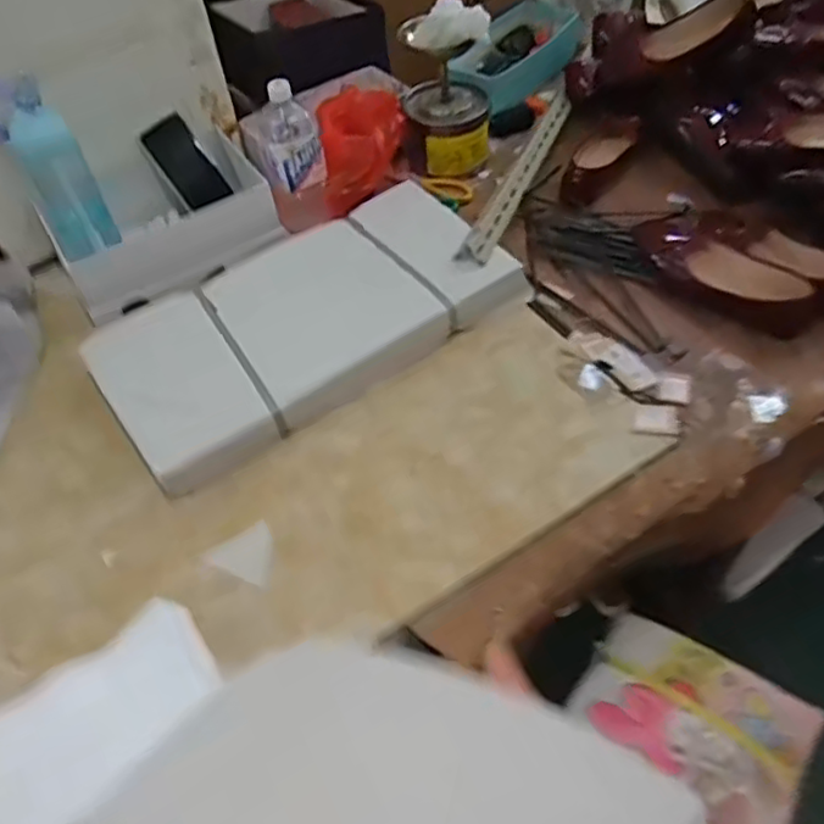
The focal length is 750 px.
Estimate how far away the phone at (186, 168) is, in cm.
115.2
